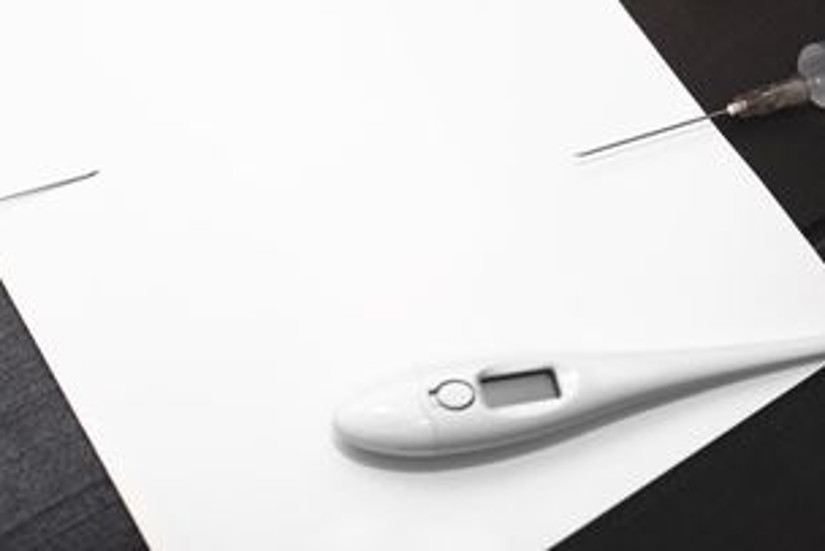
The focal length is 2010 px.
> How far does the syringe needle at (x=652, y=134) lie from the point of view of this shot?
Somewhere near 49.9 cm.
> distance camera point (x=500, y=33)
About 50.9 cm.
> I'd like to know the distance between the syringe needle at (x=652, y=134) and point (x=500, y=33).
4.5 cm
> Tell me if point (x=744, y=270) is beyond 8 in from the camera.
yes
